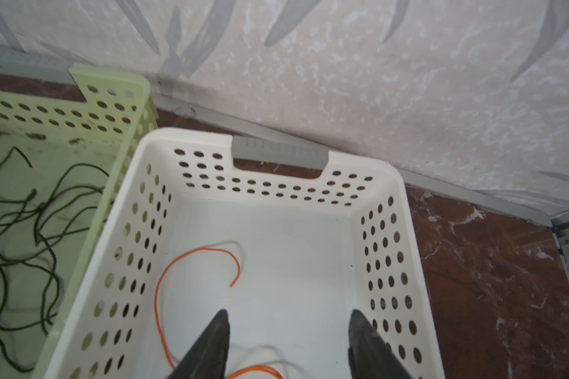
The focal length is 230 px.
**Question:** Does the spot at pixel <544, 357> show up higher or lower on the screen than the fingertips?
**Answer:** Lower.

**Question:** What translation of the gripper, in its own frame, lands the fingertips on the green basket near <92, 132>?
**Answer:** Left by 20.3 centimeters / up by 3.2 centimeters / forward by 17.1 centimeters.

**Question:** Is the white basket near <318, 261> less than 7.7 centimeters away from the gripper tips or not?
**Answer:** No.

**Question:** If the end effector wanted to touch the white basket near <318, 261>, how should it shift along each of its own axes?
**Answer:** Right by 3.0 centimeters / down by 7.7 centimeters / forward by 11.4 centimeters.

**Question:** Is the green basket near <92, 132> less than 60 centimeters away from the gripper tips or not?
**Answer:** Yes.

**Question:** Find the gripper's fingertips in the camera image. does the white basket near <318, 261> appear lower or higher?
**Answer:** Higher.

